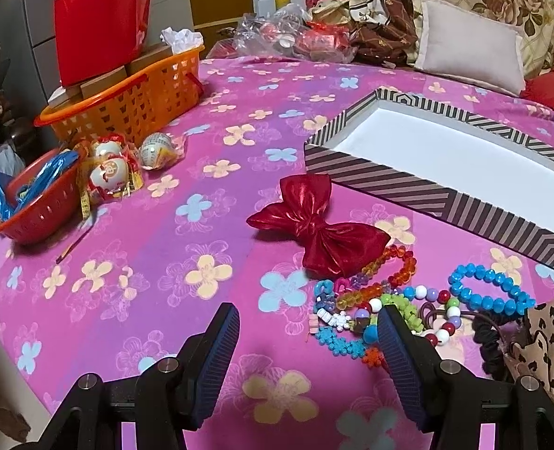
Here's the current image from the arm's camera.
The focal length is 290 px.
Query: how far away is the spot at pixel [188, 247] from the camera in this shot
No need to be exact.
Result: roughly 25 cm
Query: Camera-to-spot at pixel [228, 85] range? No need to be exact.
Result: roughly 58 cm
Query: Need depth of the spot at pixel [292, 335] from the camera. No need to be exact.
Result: roughly 18 cm
